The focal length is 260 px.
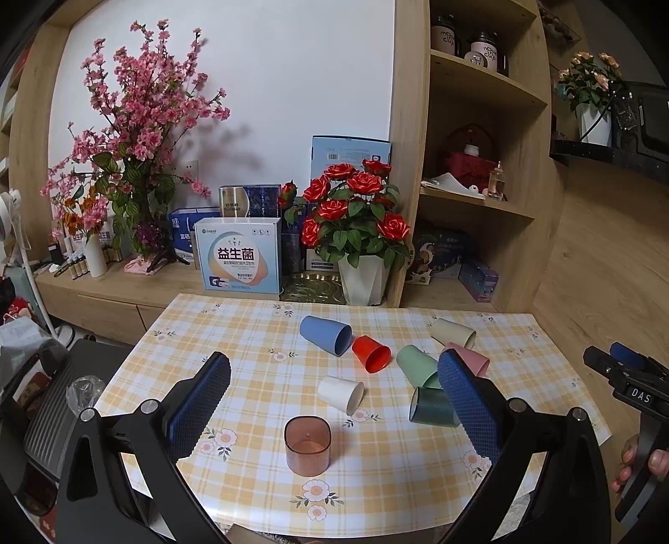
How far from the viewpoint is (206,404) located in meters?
0.08

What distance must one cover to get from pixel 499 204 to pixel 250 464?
32.45 inches

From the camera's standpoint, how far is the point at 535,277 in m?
0.68

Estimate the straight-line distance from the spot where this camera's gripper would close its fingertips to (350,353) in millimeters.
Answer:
460

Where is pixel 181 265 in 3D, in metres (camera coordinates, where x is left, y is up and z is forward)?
(0.654, 0.054, 0.974)

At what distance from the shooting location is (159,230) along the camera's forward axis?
89.6 cm

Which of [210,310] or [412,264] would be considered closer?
[210,310]

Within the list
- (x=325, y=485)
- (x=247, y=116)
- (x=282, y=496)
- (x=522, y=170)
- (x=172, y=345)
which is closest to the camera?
(x=282, y=496)

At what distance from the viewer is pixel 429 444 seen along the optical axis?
1.176 feet

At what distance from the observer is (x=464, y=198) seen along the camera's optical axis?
1.884 feet

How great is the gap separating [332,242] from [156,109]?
76.5 cm

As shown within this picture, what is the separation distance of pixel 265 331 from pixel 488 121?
109.6 centimetres

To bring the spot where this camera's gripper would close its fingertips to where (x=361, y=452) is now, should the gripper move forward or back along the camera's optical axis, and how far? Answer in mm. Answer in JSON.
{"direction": "forward", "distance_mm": 218}

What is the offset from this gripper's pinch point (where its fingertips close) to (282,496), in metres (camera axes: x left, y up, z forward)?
(0.074, -0.283, 0.139)

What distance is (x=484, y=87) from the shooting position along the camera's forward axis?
51.2cm

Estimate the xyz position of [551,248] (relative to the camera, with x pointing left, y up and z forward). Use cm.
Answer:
(-74.0, 9.9, 63.2)

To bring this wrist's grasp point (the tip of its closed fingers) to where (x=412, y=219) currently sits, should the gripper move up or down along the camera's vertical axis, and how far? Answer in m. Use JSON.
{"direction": "up", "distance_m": 0.184}

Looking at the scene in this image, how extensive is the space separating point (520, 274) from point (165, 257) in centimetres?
138.5

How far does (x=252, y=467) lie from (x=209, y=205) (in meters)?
0.99

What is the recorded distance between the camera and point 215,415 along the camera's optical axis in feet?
1.26

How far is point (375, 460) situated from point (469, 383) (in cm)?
35.7

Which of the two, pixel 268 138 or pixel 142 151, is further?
pixel 268 138

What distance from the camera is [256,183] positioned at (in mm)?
944

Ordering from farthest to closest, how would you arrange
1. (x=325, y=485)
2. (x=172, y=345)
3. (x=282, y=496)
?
(x=172, y=345)
(x=325, y=485)
(x=282, y=496)

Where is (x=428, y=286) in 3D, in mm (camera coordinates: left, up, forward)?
(-366, -32, 942)

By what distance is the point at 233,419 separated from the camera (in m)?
0.38

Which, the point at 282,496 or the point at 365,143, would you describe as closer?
the point at 282,496
